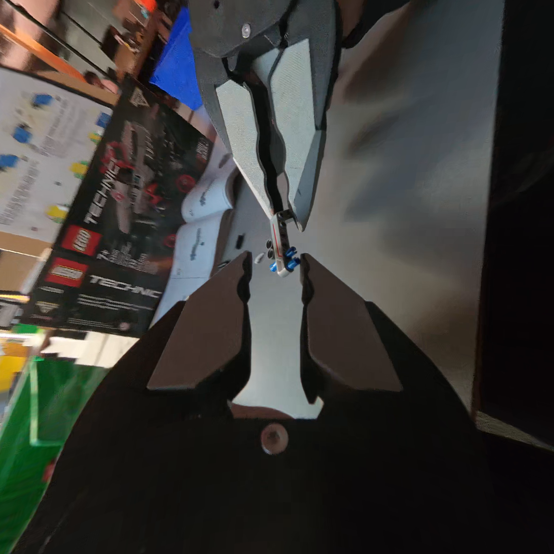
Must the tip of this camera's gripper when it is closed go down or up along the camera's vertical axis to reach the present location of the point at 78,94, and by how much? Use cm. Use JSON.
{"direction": "up", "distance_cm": 32.2}

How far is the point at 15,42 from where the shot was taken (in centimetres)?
442.4

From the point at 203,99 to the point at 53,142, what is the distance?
43.3 centimetres

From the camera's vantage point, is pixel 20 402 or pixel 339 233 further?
pixel 20 402

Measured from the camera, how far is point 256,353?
0.643ft

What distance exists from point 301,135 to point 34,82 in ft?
1.919

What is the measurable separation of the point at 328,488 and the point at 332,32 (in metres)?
0.173

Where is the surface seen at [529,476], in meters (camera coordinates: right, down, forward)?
(0.113, 0.089, 0.104)

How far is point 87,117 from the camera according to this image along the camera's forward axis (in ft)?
1.401

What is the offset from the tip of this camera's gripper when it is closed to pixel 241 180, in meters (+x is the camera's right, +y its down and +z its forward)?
(-0.047, -0.113, 0.156)

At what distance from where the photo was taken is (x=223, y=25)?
12.9cm

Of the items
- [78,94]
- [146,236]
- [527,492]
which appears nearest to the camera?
[527,492]

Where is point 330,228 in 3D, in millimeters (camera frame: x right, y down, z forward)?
(42, -38, 183)

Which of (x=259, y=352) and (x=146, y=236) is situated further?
(x=146, y=236)

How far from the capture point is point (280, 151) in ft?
0.596

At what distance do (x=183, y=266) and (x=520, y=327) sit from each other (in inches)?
13.17

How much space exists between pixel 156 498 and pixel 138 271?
340mm

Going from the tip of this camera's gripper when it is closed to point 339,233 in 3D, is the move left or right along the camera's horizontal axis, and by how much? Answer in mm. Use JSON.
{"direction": "right", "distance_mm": 48}

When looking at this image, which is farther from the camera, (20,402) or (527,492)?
(20,402)

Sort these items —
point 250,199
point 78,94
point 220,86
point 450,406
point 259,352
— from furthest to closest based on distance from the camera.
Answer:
point 78,94 → point 250,199 → point 259,352 → point 220,86 → point 450,406

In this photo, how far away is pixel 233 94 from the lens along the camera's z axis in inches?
5.74

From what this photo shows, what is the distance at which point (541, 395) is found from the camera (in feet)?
0.315

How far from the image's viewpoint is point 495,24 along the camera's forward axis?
0.144 m

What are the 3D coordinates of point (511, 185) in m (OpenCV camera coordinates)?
(0.119, -0.046, 0.119)

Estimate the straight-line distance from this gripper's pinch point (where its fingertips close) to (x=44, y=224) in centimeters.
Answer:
44.2

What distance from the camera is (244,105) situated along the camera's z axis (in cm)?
14.6

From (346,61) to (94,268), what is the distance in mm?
369
